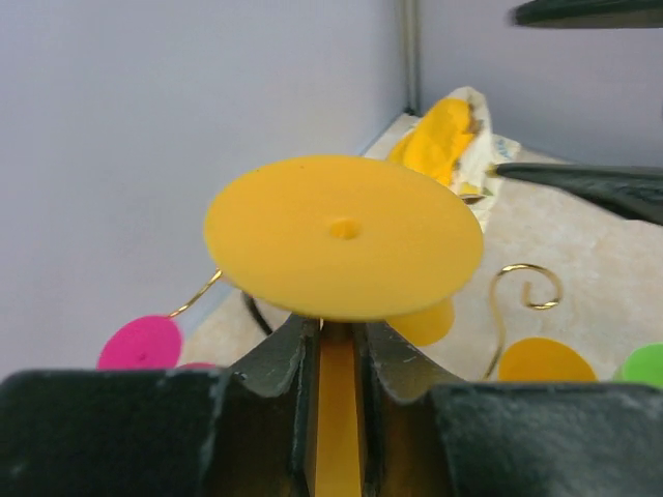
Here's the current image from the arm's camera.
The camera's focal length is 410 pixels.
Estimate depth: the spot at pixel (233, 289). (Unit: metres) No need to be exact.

Roughly 0.68 m

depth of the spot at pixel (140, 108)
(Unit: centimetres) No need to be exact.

Roughly 47 cm

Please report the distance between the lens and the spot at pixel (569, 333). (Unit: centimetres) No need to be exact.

Roughly 54 cm

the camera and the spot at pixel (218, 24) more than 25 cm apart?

Yes

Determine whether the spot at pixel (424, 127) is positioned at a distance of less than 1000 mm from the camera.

Yes

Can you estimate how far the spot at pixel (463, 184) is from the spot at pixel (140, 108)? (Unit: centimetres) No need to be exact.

Roughly 49 cm

